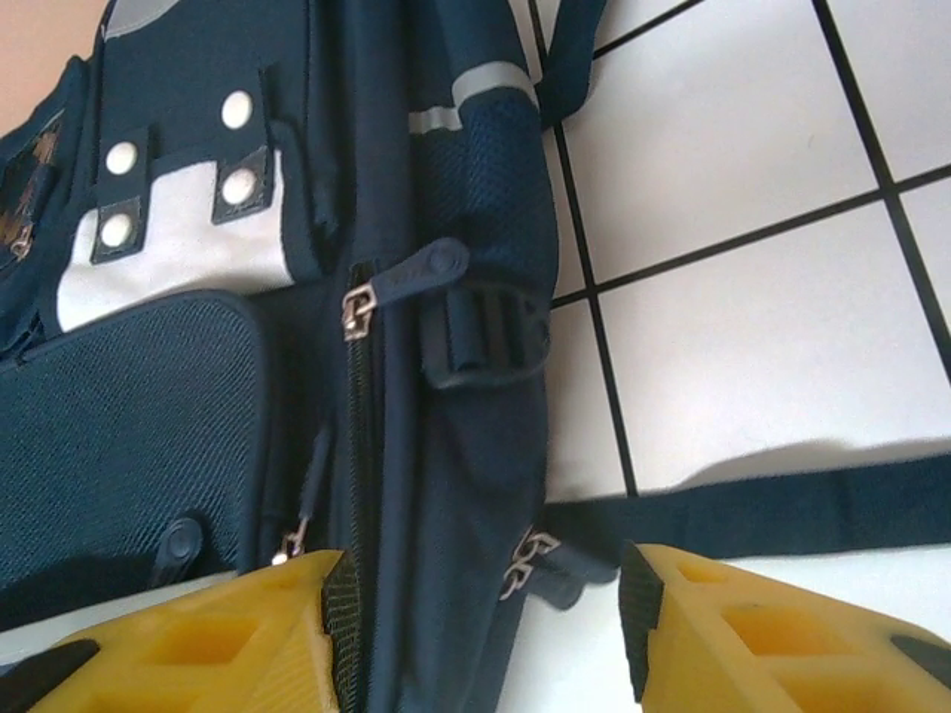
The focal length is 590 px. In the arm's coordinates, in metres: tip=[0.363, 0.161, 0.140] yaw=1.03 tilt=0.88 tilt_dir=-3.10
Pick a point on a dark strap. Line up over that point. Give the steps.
Dark strap: pixel (893, 504)
Where the gripper would land: (693, 537)
Offset right in the image ≈ 0.056 m
Offset up in the image ≈ 0.010 m
Image right, in the arm's axes = (cos(yaw), sin(yaw)) = (cos(1.03), sin(1.03)) = (0.515, 0.857)
Image up, in the arm's axes = (-sin(yaw), cos(yaw)) = (-0.857, 0.515)
Move = offset right × image right + offset up × image up = 0.056 × (0.515, 0.857) + 0.010 × (-0.857, 0.515) = (0.020, 0.053) m
New position = tip + move = (0.363, 0.161) + (0.020, 0.053) = (0.383, 0.214) m
Length of the move = √(0.020² + 0.053²) = 0.057 m
Already lined up (within 0.02 m)? 0.057 ≥ 0.02, so no
